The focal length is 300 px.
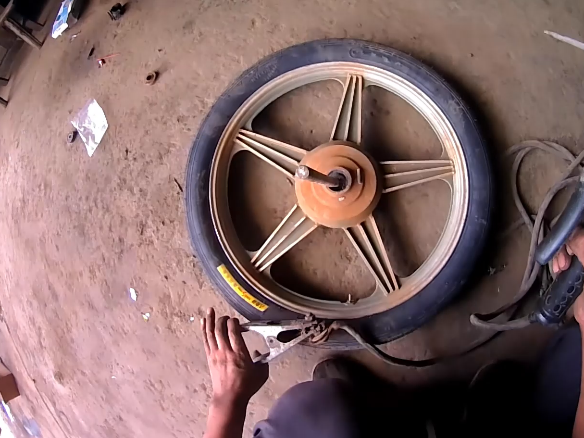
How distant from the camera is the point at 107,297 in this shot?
67.0cm

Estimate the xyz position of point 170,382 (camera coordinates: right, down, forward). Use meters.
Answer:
(-0.323, 0.419, 0.634)

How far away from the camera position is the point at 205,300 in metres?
0.61

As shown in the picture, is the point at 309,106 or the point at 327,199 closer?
the point at 327,199

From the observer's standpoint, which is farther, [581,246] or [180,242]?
[180,242]

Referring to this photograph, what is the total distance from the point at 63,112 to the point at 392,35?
1032 mm

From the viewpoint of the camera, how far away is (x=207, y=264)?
532 millimetres

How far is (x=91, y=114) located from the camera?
68.0 cm

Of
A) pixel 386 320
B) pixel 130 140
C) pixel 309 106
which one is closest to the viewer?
pixel 386 320

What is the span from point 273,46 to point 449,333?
75.0 centimetres

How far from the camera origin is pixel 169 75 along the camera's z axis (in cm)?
65.1

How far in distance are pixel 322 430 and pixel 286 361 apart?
42.3 centimetres

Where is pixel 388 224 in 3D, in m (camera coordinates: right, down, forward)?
(0.182, 0.012, 0.540)

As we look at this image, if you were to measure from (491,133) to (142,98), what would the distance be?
2.773ft

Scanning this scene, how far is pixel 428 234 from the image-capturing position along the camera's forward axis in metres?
0.53

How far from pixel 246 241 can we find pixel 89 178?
52.6 centimetres

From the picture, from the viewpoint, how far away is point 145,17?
69.4cm

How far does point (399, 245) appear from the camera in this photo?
0.53m

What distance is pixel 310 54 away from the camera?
0.51 m

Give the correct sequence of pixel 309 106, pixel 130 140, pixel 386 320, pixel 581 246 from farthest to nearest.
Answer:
pixel 130 140
pixel 309 106
pixel 386 320
pixel 581 246

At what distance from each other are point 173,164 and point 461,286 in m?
0.65

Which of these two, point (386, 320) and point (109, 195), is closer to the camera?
point (386, 320)

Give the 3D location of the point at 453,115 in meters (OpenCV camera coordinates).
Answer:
(0.290, -0.189, 0.457)
